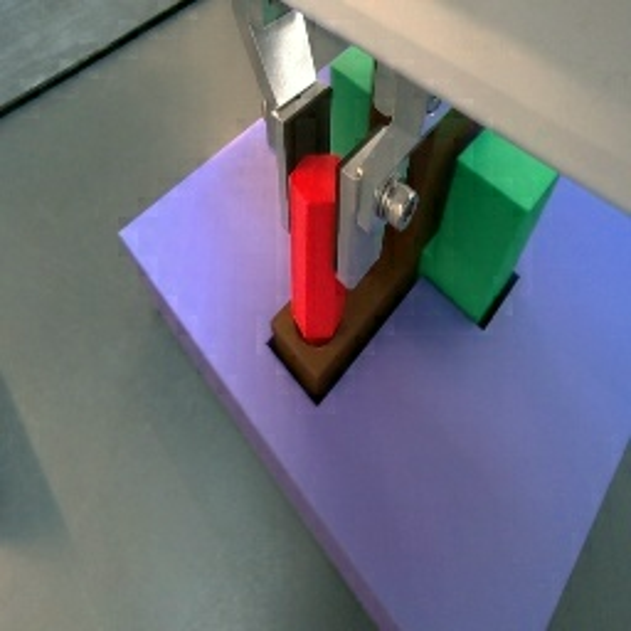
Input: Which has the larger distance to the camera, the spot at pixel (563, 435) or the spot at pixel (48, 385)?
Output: The spot at pixel (48, 385)
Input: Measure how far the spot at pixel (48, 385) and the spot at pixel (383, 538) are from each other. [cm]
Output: Approx. 21.0 cm
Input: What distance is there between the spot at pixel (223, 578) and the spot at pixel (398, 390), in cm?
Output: Approx. 11.0 cm
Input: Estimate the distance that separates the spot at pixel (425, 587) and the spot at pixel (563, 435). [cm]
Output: Approx. 7.6 cm
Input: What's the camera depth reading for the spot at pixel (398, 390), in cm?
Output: Approx. 16.7 cm
